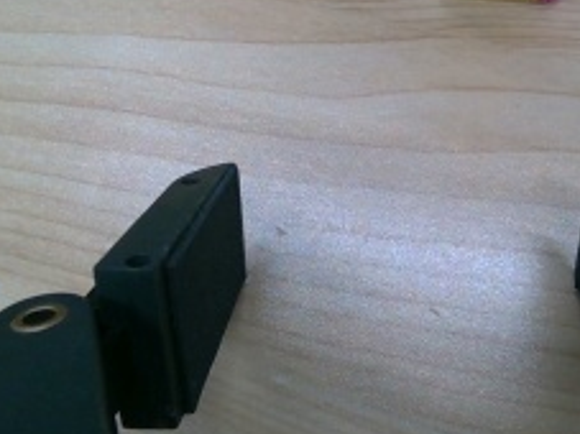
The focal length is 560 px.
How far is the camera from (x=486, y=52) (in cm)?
12.7

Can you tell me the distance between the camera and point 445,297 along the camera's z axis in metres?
0.104

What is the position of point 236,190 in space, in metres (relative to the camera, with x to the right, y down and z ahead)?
(-0.008, -0.004, 0.093)

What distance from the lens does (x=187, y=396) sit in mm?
74

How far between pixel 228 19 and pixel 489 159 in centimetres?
7.3

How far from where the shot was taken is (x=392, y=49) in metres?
0.130

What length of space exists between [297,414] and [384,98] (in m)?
0.070

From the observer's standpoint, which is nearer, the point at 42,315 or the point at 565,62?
the point at 42,315

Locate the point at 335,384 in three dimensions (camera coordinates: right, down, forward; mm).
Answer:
(9, 30, 100)

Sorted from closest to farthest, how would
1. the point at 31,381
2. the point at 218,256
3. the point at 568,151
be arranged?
the point at 31,381, the point at 218,256, the point at 568,151

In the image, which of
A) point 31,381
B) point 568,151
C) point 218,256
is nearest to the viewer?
point 31,381

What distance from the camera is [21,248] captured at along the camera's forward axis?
0.389 ft

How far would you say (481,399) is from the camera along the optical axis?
0.096 m

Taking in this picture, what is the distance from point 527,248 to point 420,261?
2.2 cm

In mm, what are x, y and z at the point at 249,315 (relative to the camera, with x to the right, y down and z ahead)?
(-7, 18, 107)

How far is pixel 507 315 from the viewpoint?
0.101 m

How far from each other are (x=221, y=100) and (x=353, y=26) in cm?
3.8

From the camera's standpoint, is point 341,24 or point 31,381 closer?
point 31,381

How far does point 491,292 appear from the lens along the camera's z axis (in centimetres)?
10.3

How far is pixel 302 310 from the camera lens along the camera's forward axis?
0.107m

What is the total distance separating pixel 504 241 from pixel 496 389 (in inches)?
1.13

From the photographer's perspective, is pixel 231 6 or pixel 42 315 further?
pixel 231 6

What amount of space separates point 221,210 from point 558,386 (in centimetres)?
6.7
